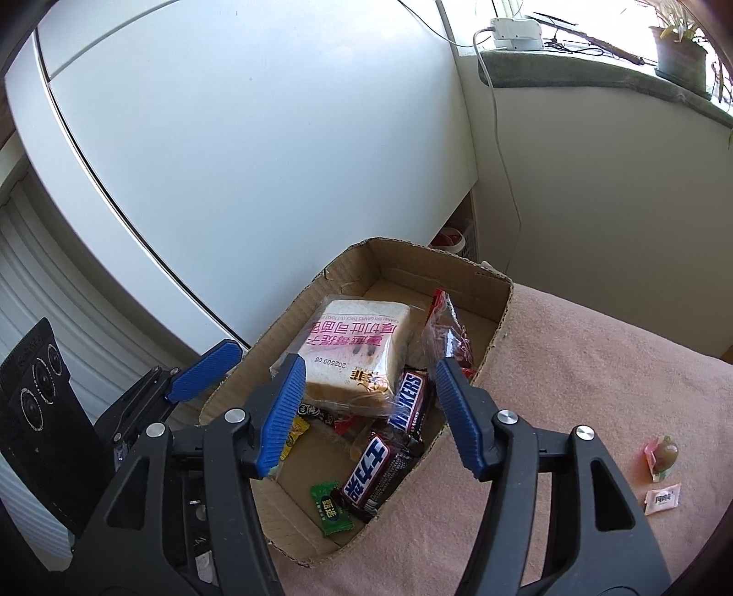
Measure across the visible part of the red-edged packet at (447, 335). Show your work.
True size ~ 3.5 cm
Edge pixels: (421, 342), (465, 331)
Size in the image = sqrt((465 - 421)**2 + (342 - 331)**2) = 45 px
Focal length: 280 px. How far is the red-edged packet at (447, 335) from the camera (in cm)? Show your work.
Distance = focal length * true size / size in the image = 280 * 3.5 / 45 = 21.8 cm
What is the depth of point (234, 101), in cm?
19.9
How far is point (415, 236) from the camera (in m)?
0.492
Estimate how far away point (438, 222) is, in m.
0.539
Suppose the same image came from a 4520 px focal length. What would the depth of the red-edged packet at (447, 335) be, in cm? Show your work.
Distance = focal length * true size / size in the image = 4520 * 3.5 / 45 = 351.6 cm
